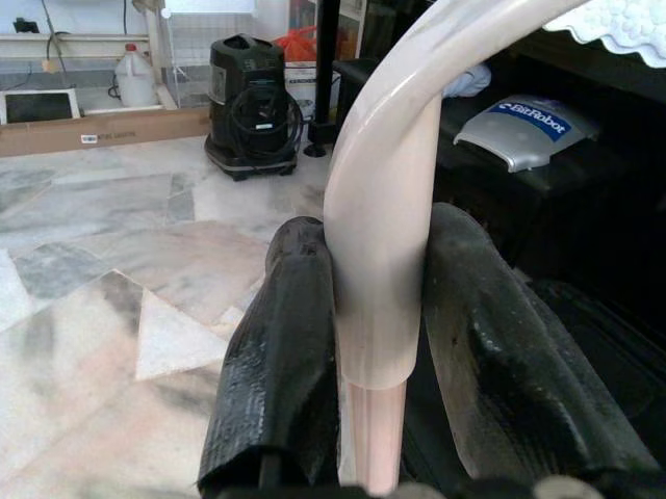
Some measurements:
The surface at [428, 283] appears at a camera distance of 8.4 cm.
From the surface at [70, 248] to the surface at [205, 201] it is 40.0 cm.
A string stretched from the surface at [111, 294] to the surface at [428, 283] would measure 109.3 cm.
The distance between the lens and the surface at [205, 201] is 134.8 cm.
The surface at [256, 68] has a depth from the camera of 129.1 cm.
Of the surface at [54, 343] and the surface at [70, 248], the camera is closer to the surface at [54, 343].
